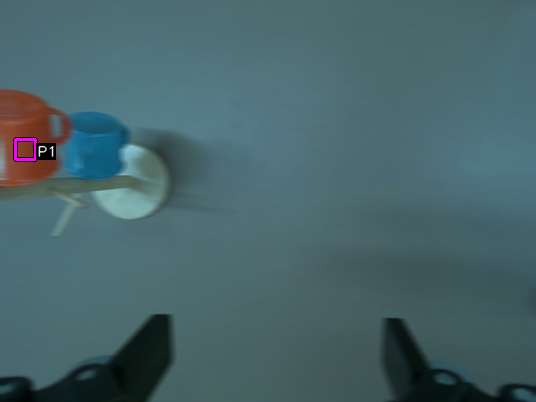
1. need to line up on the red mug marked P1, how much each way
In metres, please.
0.255 meters left and 0.097 meters up.
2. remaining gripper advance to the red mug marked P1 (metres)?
I'd say 0.189 meters.
